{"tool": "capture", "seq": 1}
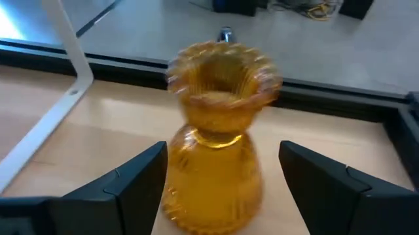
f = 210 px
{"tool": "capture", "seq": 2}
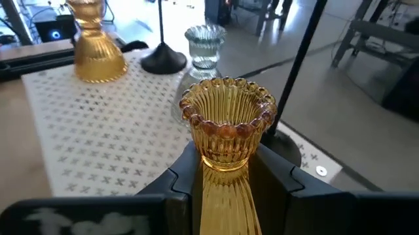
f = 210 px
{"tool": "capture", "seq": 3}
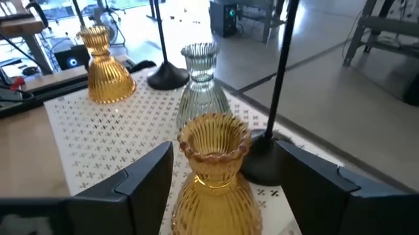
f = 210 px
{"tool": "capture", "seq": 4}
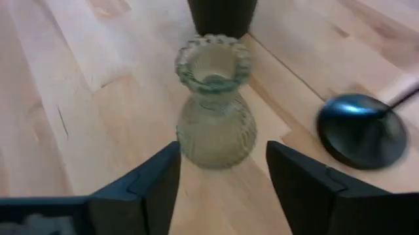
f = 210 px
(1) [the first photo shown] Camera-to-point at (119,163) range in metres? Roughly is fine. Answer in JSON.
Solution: {"estimate_m": 0.15}
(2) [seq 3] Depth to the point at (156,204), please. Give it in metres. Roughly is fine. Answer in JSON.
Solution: {"estimate_m": 0.08}
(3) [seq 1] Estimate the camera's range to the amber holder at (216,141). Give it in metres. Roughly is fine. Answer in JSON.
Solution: {"estimate_m": 0.10}
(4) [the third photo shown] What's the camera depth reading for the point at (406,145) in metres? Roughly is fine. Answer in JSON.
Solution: {"estimate_m": 1.50}
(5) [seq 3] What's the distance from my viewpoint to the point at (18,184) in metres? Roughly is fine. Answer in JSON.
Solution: {"estimate_m": 0.36}
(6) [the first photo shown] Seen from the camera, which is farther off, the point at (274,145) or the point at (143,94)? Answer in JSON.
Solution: {"estimate": "point at (143,94)"}
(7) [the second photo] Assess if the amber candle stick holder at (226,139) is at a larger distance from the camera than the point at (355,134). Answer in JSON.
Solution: {"estimate": false}
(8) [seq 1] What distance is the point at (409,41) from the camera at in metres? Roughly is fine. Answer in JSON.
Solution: {"estimate_m": 2.02}
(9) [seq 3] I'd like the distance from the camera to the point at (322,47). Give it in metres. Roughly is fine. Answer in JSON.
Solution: {"estimate_m": 2.97}
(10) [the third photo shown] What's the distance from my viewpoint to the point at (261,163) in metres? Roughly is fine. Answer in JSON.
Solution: {"estimate_m": 0.19}
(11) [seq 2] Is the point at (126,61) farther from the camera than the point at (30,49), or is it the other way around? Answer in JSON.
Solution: {"estimate": "point at (30,49)"}
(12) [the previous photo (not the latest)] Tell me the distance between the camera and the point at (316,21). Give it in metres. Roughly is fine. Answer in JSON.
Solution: {"estimate_m": 3.89}
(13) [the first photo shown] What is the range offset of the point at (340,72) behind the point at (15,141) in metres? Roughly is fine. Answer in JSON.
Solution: {"estimate_m": 1.49}
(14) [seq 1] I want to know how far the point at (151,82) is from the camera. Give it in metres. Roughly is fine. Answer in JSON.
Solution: {"estimate_m": 0.20}
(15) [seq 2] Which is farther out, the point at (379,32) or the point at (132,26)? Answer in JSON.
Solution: {"estimate": "point at (132,26)"}
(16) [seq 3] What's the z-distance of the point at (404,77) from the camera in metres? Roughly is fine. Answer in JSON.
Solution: {"estimate_m": 2.24}
